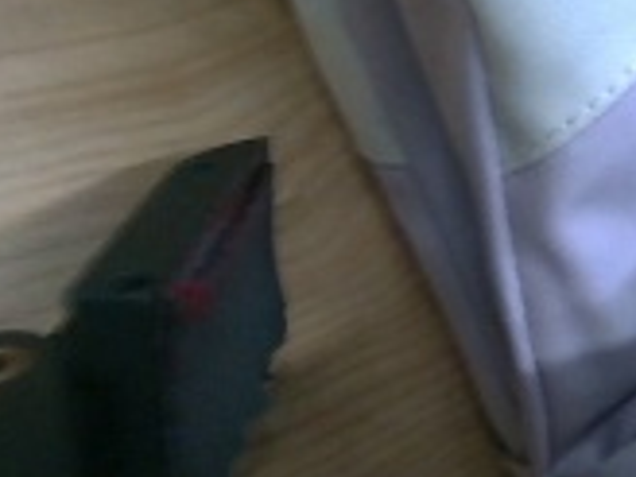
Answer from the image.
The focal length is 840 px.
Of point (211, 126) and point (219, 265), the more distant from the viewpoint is point (211, 126).
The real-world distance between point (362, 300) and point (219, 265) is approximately 0.039 meters.
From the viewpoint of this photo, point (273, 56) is 0.121 meters away.
